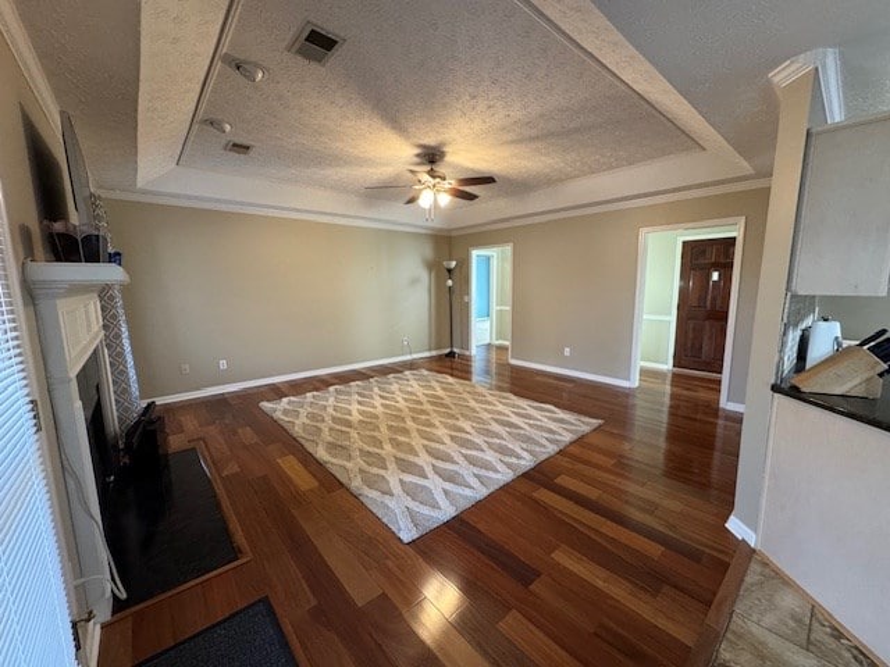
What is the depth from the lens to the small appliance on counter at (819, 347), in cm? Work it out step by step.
Opposite edges: (839, 322), (797, 371)
True size parallel to the image plane ~ 34.6 cm
Size in pixels = sqrt((839 - 797)**2 + (371 - 322)**2) = 65 px
Focal length ~ 350 px
Depth = focal length * true size / size in pixels = 350 * 34.6 / 65 = 186.3 cm
